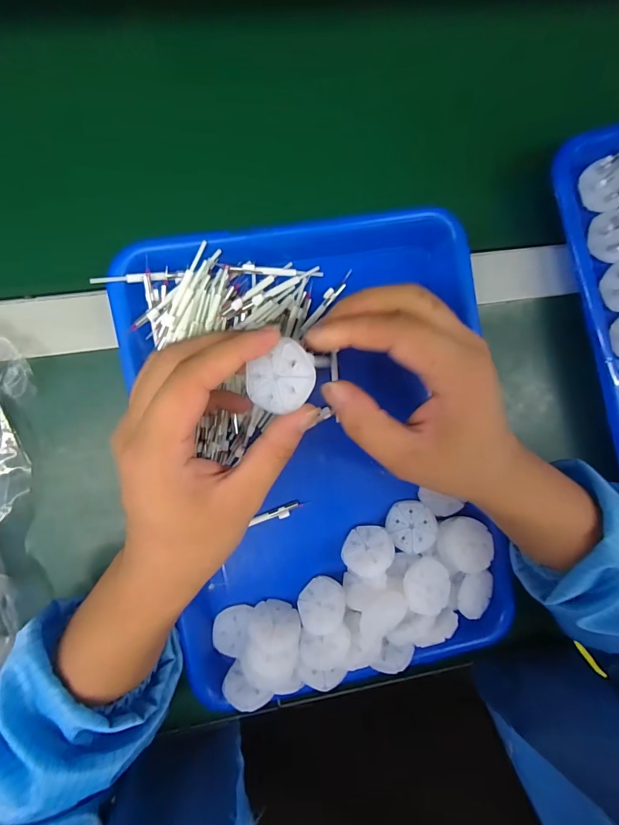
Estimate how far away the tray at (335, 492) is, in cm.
29.0
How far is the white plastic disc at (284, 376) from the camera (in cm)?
20.3
